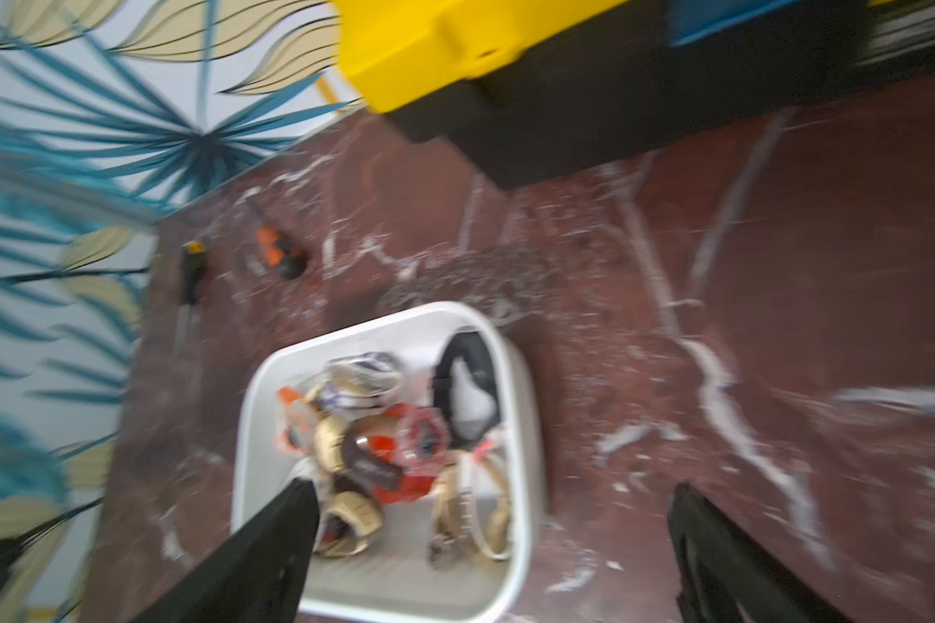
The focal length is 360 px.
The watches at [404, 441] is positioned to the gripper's left.
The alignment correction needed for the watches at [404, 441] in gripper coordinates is 2.1 in to the left and 3.8 in down.
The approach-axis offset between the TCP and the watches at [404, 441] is 4.3 in.
